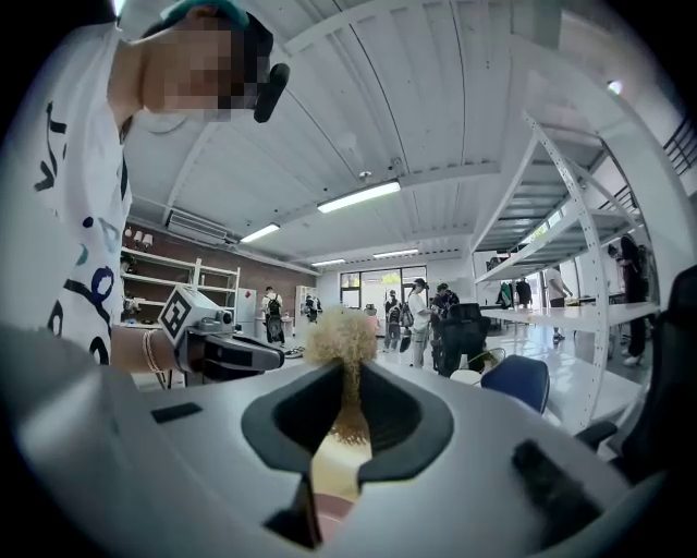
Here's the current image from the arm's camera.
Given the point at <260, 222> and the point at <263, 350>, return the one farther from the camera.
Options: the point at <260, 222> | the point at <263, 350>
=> the point at <260, 222>
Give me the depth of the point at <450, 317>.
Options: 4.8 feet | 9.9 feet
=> 4.8 feet
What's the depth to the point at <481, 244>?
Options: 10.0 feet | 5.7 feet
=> 5.7 feet
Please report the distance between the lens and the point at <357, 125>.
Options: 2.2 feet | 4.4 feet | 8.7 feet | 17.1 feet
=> 4.4 feet
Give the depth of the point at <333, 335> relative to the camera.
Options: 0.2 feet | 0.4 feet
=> 0.4 feet
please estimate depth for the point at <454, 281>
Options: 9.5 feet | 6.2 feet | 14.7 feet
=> 14.7 feet
